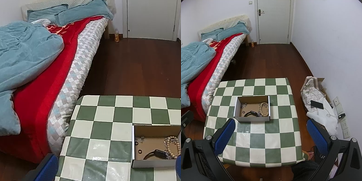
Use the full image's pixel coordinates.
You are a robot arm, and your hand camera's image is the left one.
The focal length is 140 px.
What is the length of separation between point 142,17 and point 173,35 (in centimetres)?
61.3

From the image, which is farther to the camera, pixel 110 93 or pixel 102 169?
pixel 110 93

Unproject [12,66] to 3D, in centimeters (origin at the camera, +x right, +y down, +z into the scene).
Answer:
(-45.3, -15.4, 73.7)

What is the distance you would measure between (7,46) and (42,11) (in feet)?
5.052

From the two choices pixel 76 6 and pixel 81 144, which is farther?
pixel 76 6

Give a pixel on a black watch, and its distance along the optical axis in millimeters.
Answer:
[156, 154], 389 millimeters

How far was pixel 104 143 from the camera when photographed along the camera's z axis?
47.2 cm

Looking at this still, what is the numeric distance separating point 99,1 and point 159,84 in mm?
1460

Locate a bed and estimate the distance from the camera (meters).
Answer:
(26, 84), 0.727 meters

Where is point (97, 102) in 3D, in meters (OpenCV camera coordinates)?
(0.030, 0.054, 0.624)

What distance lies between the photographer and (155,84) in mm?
1316

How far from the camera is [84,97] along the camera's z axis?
66.2 centimetres

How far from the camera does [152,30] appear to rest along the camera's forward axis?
209.2 centimetres

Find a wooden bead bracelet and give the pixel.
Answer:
(172, 144)

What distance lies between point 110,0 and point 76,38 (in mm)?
1240

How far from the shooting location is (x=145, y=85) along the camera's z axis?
1.326 metres

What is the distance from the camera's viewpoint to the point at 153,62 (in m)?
1.625

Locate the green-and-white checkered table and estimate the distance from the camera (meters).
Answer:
(106, 178), 0.376 meters

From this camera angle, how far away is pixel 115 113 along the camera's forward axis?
22.20 inches

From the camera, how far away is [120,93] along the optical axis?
4.212 ft

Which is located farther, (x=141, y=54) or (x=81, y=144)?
(x=141, y=54)
